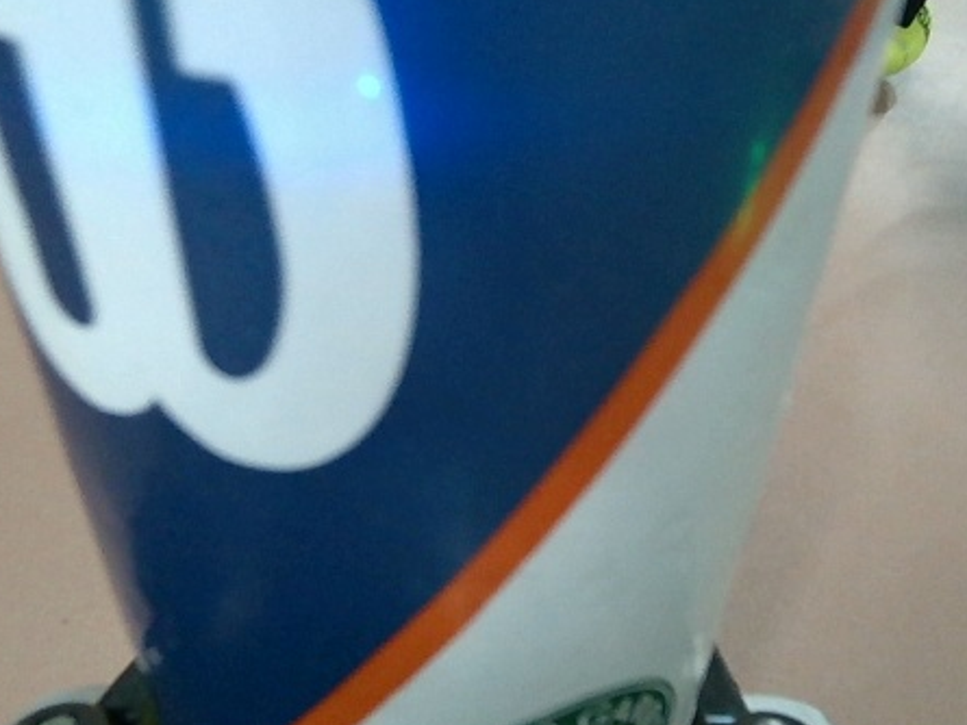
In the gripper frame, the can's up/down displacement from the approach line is 85 mm up.
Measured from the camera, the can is 61 mm away.
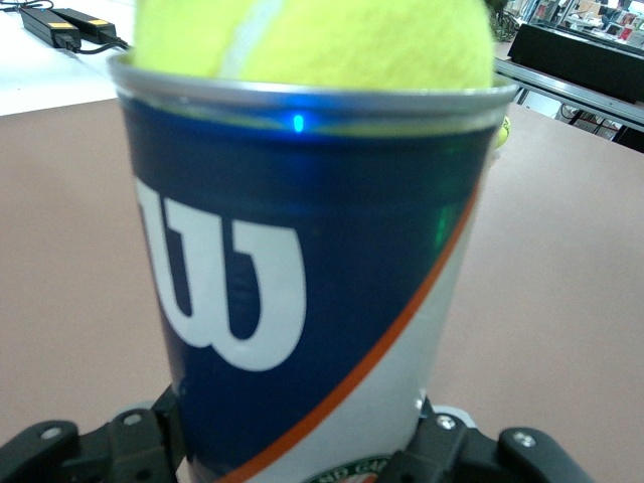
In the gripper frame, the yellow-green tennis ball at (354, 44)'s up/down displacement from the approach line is 103 mm up.
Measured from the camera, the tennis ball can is 68 mm away.
